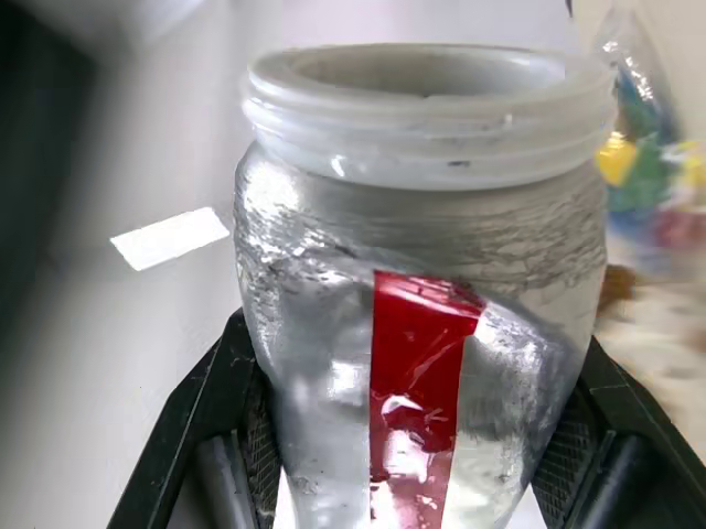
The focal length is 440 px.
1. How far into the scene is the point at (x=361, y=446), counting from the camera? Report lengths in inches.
2.5 in or so.
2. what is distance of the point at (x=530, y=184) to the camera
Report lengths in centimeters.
Looks like 5.4 cm.
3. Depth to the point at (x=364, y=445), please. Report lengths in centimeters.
Looks like 6.3 cm.
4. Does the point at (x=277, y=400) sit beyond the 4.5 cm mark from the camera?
Yes.
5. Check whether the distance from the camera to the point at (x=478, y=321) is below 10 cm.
Yes.
